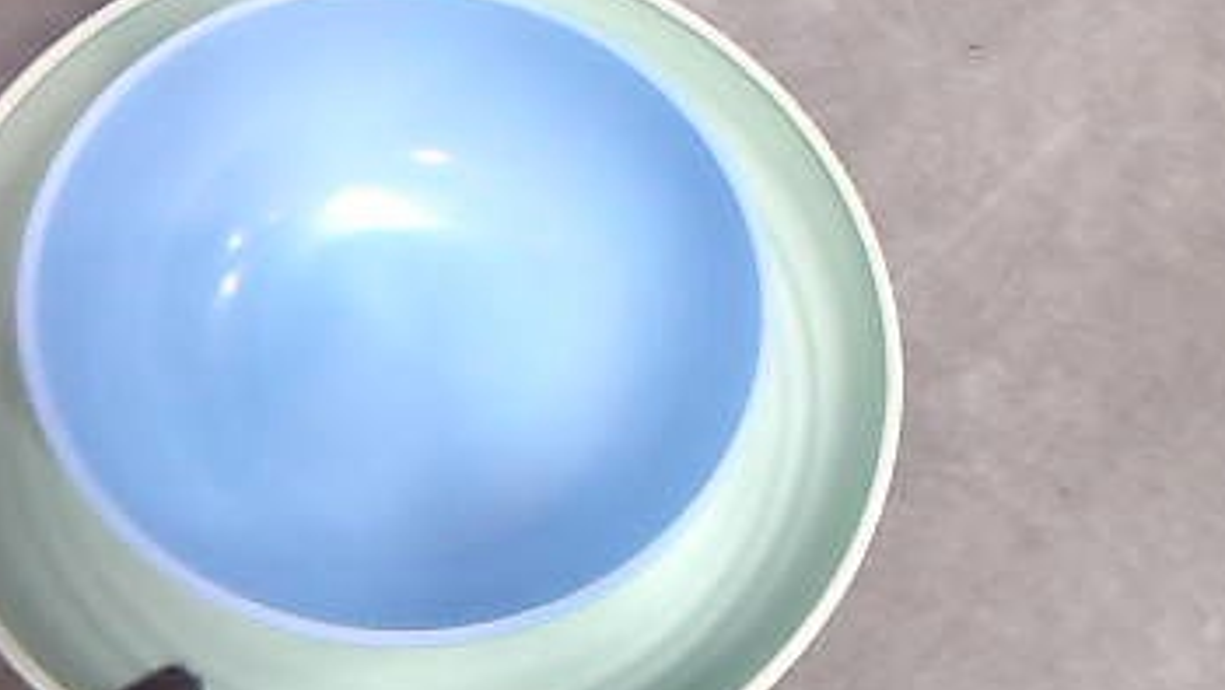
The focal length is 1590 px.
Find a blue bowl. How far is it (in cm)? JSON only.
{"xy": [390, 267], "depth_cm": 35.6}
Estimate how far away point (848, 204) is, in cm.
38.0
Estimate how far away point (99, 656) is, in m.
0.315
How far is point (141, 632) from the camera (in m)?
0.319
